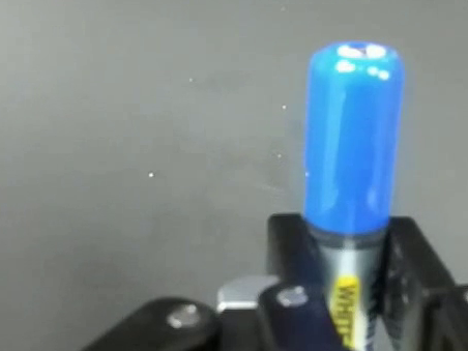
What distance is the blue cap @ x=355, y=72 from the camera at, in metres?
0.147 m
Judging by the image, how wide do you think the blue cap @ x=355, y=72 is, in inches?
0.7 in
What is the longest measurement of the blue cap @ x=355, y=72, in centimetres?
4.0 cm
